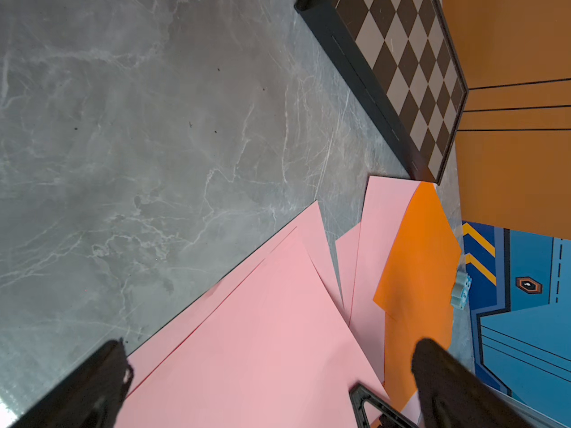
In the left-right direction, the pink paper seen at <390, 193> is displaced from the claw by 16.4cm to the right.
With respect to the gripper tips, the lateral displacement of the pink sheet seen at <160, 345> is 8.3cm to the left.
The forward offset of the pink paper seen at <390, 193> from the gripper's fingertips along the gripper's pointing direction is 30.3cm.
The gripper's remaining advance to be level with the pink sheet seen at <160, 345> is 8.7cm.
